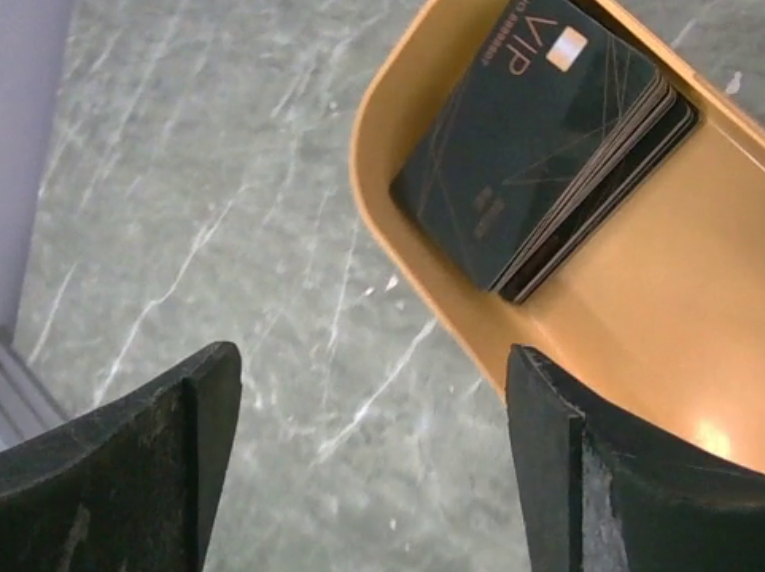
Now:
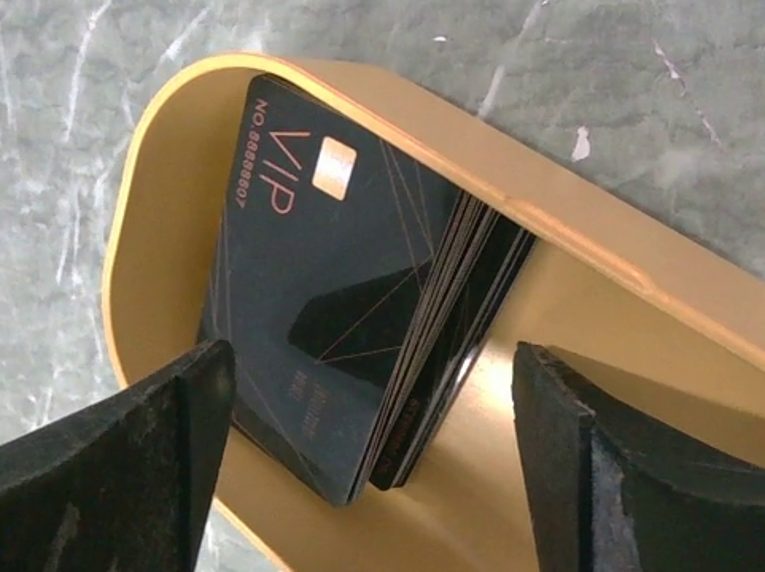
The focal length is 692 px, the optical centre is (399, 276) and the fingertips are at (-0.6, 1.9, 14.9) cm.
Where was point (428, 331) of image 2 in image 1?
[593, 176]
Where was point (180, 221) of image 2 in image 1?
[430, 69]
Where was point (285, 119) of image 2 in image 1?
[541, 10]
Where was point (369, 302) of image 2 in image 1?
[561, 144]
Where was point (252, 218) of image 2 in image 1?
[490, 74]
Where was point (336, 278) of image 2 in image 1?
[540, 124]
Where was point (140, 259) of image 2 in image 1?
[396, 87]
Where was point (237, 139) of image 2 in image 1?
[498, 18]
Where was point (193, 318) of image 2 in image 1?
[410, 145]
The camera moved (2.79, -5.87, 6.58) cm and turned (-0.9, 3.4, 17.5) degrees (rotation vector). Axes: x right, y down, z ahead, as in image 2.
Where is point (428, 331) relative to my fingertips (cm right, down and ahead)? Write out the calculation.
Match in image 1: (593, 176)
Lens distortion: small
Corrected for the turn = (593, 176) rotated by (0.9, -3.4, -17.5) degrees = (510, 119)
Parallax in y = 119 - 331 = -212 px
Pixels from centre = 119 - 276 = -157 px
Depth = (focal length * move down - pixels from centre * move ahead) / parallax = (692 * (-5.87) - (-157) * 6.58) / (-212) = (-4062.04 - (-1033.06)) / (-212) = -3028.98 / (-212) = 14.3 cm
Right of the camera = (x - centre x) * depth / focal length = (428 - 399) * 14.3 / 692 = 0.6 cm
Down from the camera = (y - centre y) * depth / focal length = (331 - 276) * 14.3 / 692 = 1.1 cm
Offset = (right, down, depth) - fingertips = (0.6, 1.1, 14.3) - (-0.6, 1.9, 14.9) = (1.2, -0.8, -0.6) cm
Between the fingers? yes
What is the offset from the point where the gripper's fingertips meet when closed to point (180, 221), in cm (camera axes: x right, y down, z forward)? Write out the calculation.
Match in image 1: (430, 69)
Lens distortion: small
Corrected for the turn = (430, 69) rotated by (0.9, -3.4, -17.5) degrees = (324, 63)
Parallax in y = 63 - 221 = -158 px
Pixels from centre = 63 - 276 = -213 px
Depth = (focal length * move down - pixels from centre * move ahead) / parallax = (692 * (-5.87) - (-213) * 6.58) / (-158) = (-4062.04 - (-1401.54)) / (-158) = -2660.5 / (-158) = 16.8 cm
Right of the camera = (x - centre x) * depth / focal length = (180 - 399) * 16.8 / 692 = -5.3 cm
Down from the camera = (y - centre y) * depth / focal length = (221 - 276) * 16.8 / 692 = -1.3 cm
Offset = (right, down, depth) - fingertips = (-5.3, -1.3, 16.8) - (-0.6, 1.9, 14.9) = (-4.7, -3.2, 1.9) cm
Between the fingers? no
